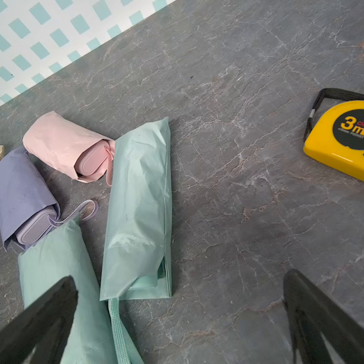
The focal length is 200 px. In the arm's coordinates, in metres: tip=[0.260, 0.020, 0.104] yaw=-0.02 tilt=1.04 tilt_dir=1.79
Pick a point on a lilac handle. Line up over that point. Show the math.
Lilac handle: pixel (36, 225)
Going straight down, the gripper lands at: (220, 298)
Error right in the image: about -0.228 m
Error up in the image: about 0.076 m
Image right, in the arm's axes = (cos(yaw), sin(yaw)) = (cos(-0.02), sin(-0.02)) = (1.000, -0.020)
Image up, in the arm's axes = (-sin(yaw), cos(yaw)) = (0.020, 1.000)
Move = error right * image right + error up * image up = -0.228 * (1.000, -0.020) + 0.076 * (0.020, 1.000) = (-0.226, 0.081) m
Target = tip + move = (0.260, 0.020) + (-0.226, 0.081) = (0.034, 0.101) m
Length of the move = sqrt((-0.226)^2 + 0.081^2) = 0.240 m
Lined up before the move (within 0.02 m)? 0.240 >= 0.02, so no
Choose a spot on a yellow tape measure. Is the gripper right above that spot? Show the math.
Yellow tape measure: pixel (356, 142)
Going straight down, the gripper lands at: (220, 298)
Error right in the image: about 0.123 m
Error up in the image: about 0.098 m
Image right, in the arm's axes = (cos(yaw), sin(yaw)) = (cos(-0.02), sin(-0.02)) = (1.000, -0.020)
Image up, in the arm's axes = (-sin(yaw), cos(yaw)) = (0.020, 1.000)
Move = error right * image right + error up * image up = 0.123 * (1.000, -0.020) + 0.098 * (0.020, 1.000) = (0.125, 0.096) m
Target = tip + move = (0.260, 0.020) + (0.125, 0.096) = (0.385, 0.116) m
Length of the move = sqrt(0.125^2 + 0.096^2) = 0.158 m
Lined up (within 0.02 m)? 0.158 >= 0.02, so no
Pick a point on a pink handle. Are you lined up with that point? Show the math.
Pink handle: pixel (91, 162)
Going straight down, the gripper lands at: (220, 298)
Error right in the image: about -0.152 m
Error up in the image: about 0.147 m
Image right, in the arm's axes = (cos(yaw), sin(yaw)) = (cos(-0.02), sin(-0.02)) = (1.000, -0.020)
Image up, in the arm's axes = (-sin(yaw), cos(yaw)) = (0.020, 1.000)
Move = error right * image right + error up * image up = -0.152 * (1.000, -0.020) + 0.147 * (0.020, 1.000) = (-0.149, 0.150) m
Target = tip + move = (0.260, 0.020) + (-0.149, 0.150) = (0.111, 0.170) m
Length of the move = sqrt((-0.149)^2 + 0.150^2) = 0.211 m
Lined up (within 0.02 m)? 0.211 >= 0.02, so no
